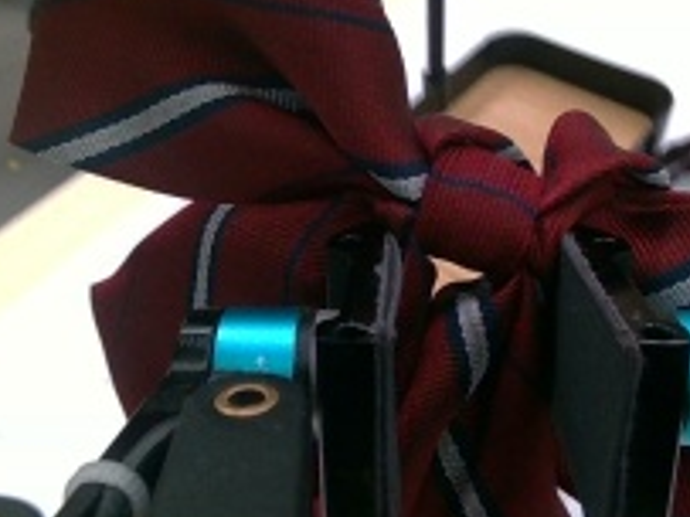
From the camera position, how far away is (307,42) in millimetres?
86

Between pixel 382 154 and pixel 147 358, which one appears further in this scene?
pixel 147 358

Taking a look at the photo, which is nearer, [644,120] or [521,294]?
[521,294]

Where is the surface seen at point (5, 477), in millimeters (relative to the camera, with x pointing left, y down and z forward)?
(123, 80, 279)

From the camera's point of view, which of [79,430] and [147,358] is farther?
[79,430]

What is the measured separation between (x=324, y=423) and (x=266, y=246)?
2.6 centimetres

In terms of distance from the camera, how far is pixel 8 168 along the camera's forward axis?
55.69 inches

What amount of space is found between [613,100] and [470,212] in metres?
0.29

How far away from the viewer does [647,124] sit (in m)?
0.34

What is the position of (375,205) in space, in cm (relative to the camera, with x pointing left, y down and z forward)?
(-0.4, -0.7, 9.2)

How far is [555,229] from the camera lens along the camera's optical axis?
0.300 ft

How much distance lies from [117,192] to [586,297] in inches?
12.81

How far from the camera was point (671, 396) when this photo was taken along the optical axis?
7.0cm

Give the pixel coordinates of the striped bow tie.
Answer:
(361, 161)

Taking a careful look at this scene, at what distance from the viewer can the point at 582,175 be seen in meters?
0.09

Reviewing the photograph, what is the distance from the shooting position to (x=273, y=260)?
0.308ft

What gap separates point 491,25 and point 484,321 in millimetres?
366

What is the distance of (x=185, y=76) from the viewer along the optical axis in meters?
0.09
